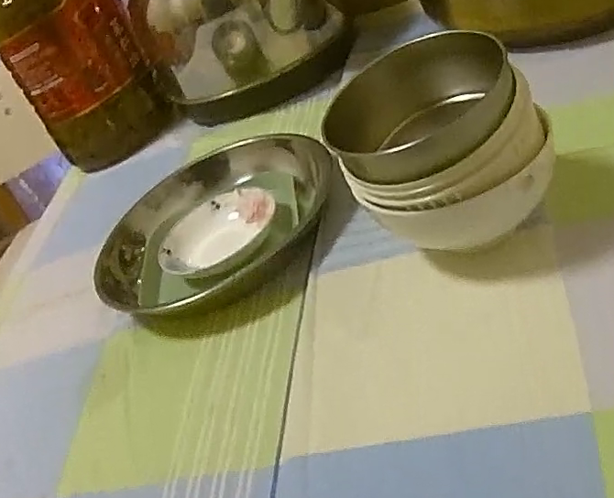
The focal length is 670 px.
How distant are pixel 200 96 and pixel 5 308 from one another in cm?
30.6

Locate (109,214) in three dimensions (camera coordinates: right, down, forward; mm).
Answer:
(-212, -44, 718)

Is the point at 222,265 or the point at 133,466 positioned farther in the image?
the point at 222,265

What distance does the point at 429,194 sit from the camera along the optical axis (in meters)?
0.36

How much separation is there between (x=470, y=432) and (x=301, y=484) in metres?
0.10

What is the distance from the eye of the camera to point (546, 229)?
40.8 centimetres

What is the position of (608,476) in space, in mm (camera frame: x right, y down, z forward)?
(132, 97, 268)

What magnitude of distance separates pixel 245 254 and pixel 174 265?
72mm

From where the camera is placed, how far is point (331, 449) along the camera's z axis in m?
0.35

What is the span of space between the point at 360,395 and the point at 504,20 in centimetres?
38.7

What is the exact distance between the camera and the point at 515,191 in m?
0.36

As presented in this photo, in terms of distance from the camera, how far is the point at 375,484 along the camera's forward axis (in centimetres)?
32.4

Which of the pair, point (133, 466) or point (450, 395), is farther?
point (133, 466)

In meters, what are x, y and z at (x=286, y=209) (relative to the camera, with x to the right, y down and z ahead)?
(-0.017, -0.032, 0.550)

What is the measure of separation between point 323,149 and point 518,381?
11.17 inches

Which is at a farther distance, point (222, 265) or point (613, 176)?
point (222, 265)

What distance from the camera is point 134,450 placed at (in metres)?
0.43

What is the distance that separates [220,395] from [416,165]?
192 millimetres

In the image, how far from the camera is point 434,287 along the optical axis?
16.21 inches

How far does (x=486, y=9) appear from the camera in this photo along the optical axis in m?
0.59

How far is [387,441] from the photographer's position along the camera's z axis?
341 mm

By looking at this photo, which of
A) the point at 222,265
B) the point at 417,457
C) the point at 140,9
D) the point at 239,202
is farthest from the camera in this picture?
the point at 140,9

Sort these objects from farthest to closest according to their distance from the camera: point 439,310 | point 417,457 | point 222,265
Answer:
point 222,265 → point 439,310 → point 417,457
